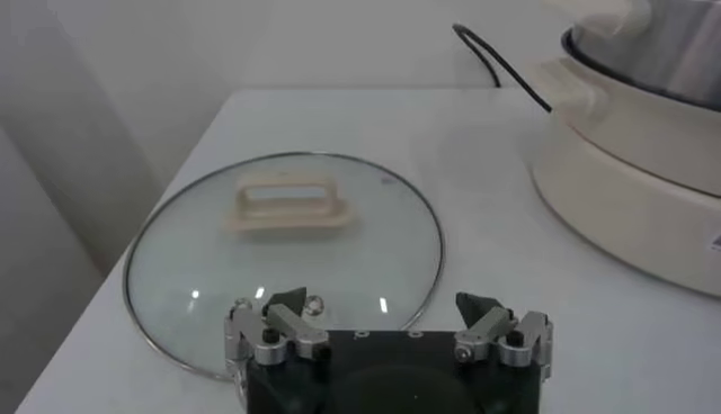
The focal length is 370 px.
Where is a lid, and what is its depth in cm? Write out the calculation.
Location: (309, 221)
Edges: (125, 299), (433, 215)
Size in the image = √((433 - 125)² + (299 - 215)²) = 319 px
Actual size ≈ 27.8 cm
Depth = focal length · actual size / size in the image = 370 · 27.8 / 319 = 32.2 cm
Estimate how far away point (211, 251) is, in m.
0.33
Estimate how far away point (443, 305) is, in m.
0.30
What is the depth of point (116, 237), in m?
0.82
